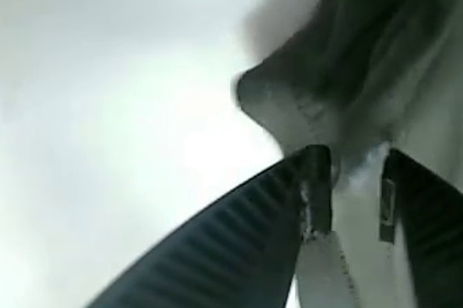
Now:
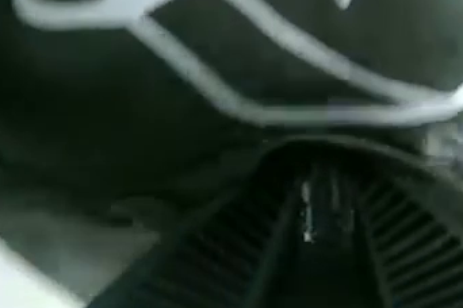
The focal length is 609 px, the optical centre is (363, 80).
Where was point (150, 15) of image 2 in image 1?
out of view
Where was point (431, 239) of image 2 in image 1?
on the gripper
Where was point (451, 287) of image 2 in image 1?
on the gripper
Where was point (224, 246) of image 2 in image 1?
on the gripper
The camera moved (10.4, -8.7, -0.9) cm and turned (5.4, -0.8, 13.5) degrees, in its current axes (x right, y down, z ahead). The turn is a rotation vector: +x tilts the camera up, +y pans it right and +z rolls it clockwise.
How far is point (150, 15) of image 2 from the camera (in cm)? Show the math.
Match in image 1: out of view, so can't triangulate
Depth by eye ≈ 13.6 cm
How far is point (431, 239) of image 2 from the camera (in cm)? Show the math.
Match in image 1: it moves with the camera, so can't triangulate
Depth by eye ≈ 10.2 cm
